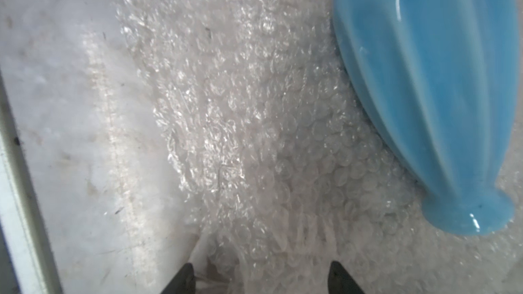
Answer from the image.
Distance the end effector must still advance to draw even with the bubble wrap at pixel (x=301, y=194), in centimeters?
3.8 centimeters
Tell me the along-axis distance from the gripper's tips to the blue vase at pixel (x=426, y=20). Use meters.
0.025 meters
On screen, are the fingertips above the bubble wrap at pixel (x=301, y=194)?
No
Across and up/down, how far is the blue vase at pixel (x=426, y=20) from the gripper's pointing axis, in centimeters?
Right 5.5 centimeters; up 8.9 centimeters
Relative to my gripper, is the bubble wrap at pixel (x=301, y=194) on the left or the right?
Right
